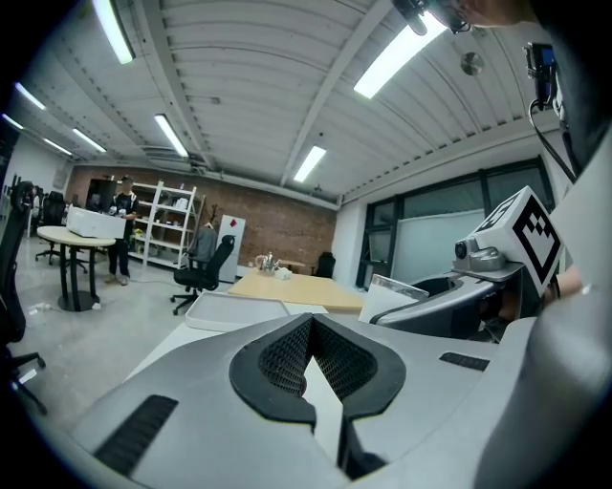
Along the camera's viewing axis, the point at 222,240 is 1.98 metres out.
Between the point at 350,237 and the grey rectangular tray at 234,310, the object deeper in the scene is the point at 350,237.
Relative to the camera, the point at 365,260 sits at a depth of 3.43 metres.
